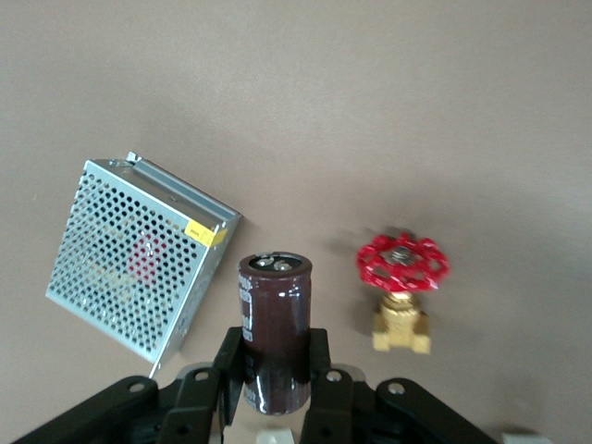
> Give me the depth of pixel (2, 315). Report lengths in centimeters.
Approx. 32.4 centimeters
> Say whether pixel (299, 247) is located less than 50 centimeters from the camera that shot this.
Yep
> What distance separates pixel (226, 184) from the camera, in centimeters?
Approx. 25.2 centimeters
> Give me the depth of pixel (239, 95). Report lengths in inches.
Approx. 9.4 inches
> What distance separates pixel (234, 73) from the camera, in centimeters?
Approx. 23.6 centimeters
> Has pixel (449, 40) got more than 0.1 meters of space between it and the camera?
Yep
